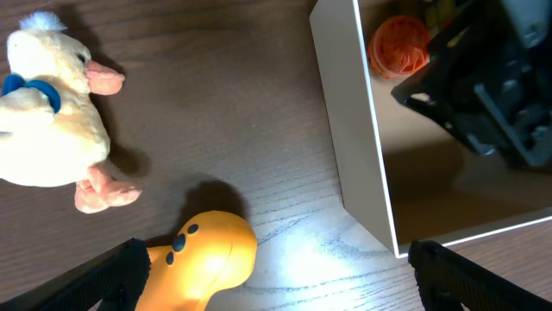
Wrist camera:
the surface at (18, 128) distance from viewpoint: 17 centimeters
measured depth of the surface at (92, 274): 7 centimeters
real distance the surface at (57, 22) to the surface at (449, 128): 28 centimeters
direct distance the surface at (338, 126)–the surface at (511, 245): 25 centimeters
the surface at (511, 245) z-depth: 30 centimeters
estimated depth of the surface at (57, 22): 20 centimeters
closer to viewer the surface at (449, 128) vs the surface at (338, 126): the surface at (449, 128)
